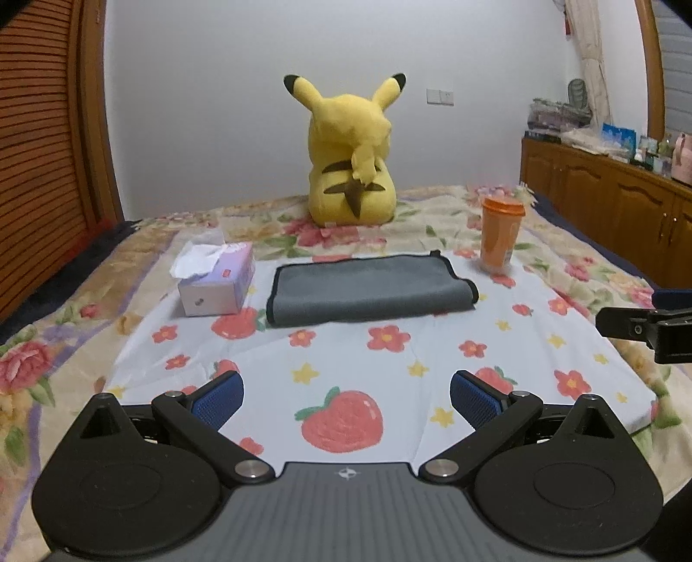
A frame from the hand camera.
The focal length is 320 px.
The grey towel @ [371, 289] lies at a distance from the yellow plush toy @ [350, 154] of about 44 cm.
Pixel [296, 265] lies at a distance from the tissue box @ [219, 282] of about 18 cm.
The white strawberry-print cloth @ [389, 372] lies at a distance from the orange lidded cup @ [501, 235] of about 34 cm.
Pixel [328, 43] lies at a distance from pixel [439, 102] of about 72 cm.
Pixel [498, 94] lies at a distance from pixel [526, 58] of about 40 cm.
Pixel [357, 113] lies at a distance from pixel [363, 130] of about 5 cm.
